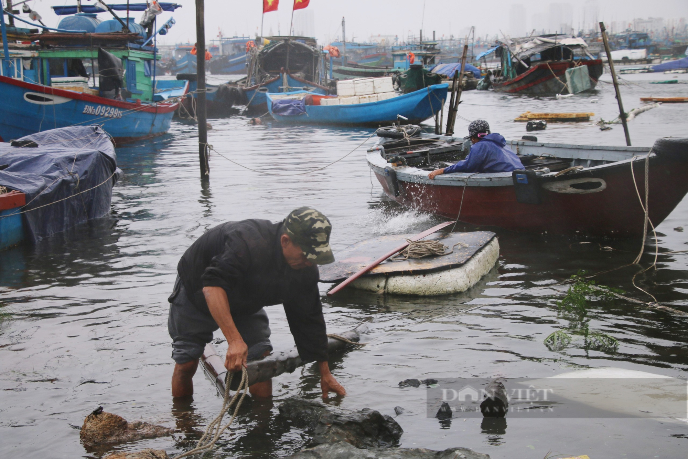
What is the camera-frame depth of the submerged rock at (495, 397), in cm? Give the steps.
Edge pixels: (494, 379), (494, 417)
Real span across the line of sight ≈ 23.3 cm
Span in pixels = 417 - 379 = 38 px
Focal length ≈ 560 px
Depth = focal length * real span / span in pixels = 560 * 23.3 / 38 = 343.4 cm
